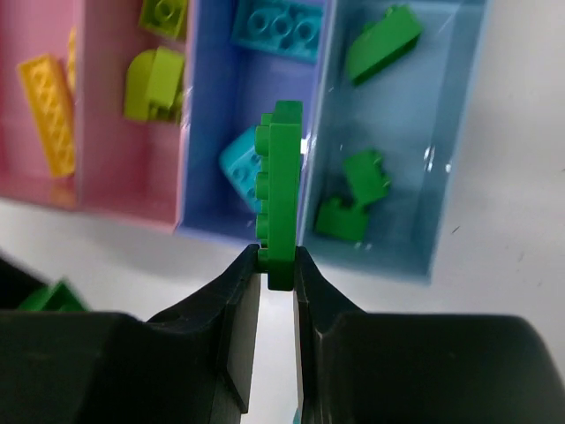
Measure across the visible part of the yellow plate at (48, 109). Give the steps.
Actual size ~ 9.9 cm
Opposite edges: (36, 56), (72, 174)
Size in the image = sqrt((72 - 36)**2 + (174 - 56)**2) = 123 px
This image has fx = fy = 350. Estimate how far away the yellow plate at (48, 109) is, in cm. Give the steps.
Distance = focal length * actual size / size in the image = 350 * 9.9 / 123 = 28.2 cm
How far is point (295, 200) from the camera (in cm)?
11.0
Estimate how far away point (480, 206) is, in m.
0.24
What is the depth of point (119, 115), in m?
0.24
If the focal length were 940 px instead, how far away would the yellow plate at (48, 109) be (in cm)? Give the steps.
Distance = focal length * actual size / size in the image = 940 * 9.9 / 123 = 75.7 cm
